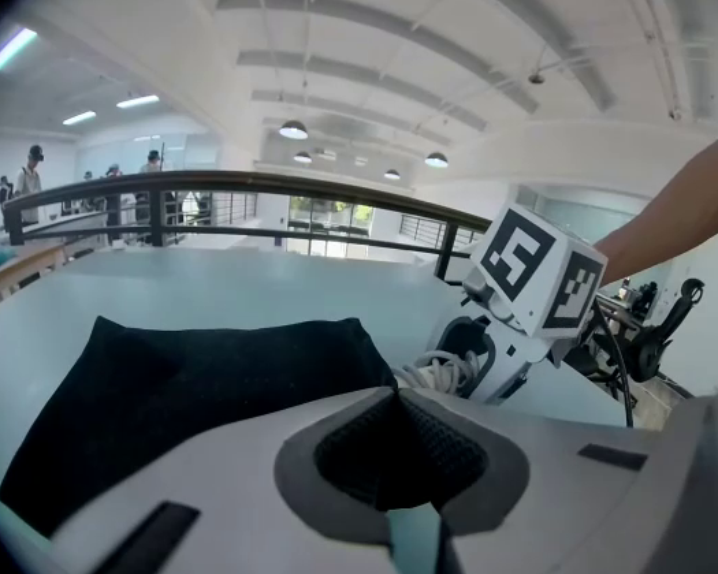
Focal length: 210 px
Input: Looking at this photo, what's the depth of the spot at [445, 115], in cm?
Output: Its depth is about 377.3 cm.
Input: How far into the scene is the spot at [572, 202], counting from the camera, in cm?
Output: The camera is 323.8 cm from the spot at [572, 202].
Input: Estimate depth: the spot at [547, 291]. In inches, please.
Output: Maybe 3.5 in.
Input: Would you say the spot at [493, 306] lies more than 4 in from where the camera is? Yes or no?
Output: yes
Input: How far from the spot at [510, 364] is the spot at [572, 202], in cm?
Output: roughly 628.3 cm
